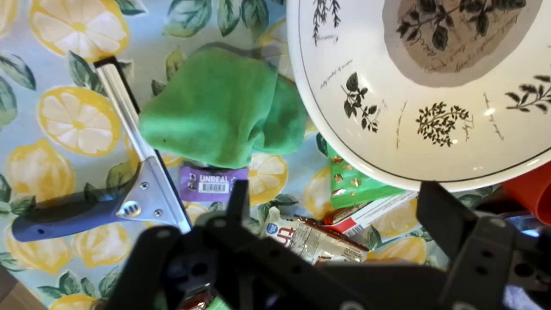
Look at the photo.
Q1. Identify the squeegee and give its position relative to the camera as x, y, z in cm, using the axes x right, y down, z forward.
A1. -13.6, 2.6, 33.7

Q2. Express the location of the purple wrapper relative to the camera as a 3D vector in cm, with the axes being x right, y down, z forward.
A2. -7.3, 3.1, 35.0

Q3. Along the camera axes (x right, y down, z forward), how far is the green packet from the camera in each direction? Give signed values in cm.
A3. 9.1, 2.8, 35.5

